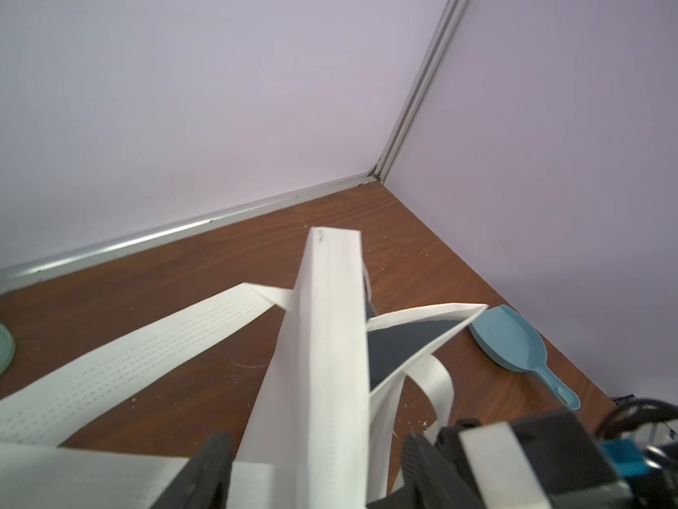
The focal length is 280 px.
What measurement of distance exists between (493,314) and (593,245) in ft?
0.67

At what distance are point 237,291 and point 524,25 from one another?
2.181 feet

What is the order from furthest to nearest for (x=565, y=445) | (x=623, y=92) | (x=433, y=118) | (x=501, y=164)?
(x=433, y=118) > (x=501, y=164) > (x=623, y=92) > (x=565, y=445)

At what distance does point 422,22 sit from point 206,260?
58.4 centimetres

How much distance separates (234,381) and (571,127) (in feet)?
2.22

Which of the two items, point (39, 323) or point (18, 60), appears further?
point (39, 323)

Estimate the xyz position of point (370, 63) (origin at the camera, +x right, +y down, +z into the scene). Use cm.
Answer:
(5.6, -33.6, 57.2)

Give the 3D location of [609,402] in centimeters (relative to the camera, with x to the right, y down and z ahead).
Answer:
(52.4, 27.0, 58.3)

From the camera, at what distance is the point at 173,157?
435 millimetres

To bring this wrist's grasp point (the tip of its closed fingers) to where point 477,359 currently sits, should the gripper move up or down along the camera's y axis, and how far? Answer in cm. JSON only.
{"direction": "down", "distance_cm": 12.7}

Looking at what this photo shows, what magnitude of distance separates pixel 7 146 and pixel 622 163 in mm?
852

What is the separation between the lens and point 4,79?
0.878 feet

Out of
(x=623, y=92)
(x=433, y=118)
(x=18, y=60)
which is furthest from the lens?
(x=433, y=118)

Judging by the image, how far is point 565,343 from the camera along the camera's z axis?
2.098ft

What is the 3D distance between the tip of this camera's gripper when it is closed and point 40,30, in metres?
0.42

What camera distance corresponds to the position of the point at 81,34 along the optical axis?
28.7 cm

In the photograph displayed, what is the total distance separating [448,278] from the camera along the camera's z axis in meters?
0.66

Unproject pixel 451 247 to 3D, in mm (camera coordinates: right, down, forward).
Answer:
(286, -11, 768)

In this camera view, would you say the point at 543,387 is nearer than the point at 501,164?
Yes

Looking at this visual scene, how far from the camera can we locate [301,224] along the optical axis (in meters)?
0.61

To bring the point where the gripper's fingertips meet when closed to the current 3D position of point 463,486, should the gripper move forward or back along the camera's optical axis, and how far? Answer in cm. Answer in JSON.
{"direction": "back", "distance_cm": 2.2}

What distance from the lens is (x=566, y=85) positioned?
0.53 meters

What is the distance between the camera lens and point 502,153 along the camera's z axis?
24.80 inches

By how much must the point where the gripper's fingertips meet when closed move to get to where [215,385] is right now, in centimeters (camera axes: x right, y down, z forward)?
(-15.9, 10.8, 26.8)

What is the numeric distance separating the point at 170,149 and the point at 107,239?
17.8 centimetres

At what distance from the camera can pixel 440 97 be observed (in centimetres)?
69.1

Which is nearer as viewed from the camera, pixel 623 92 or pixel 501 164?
pixel 623 92
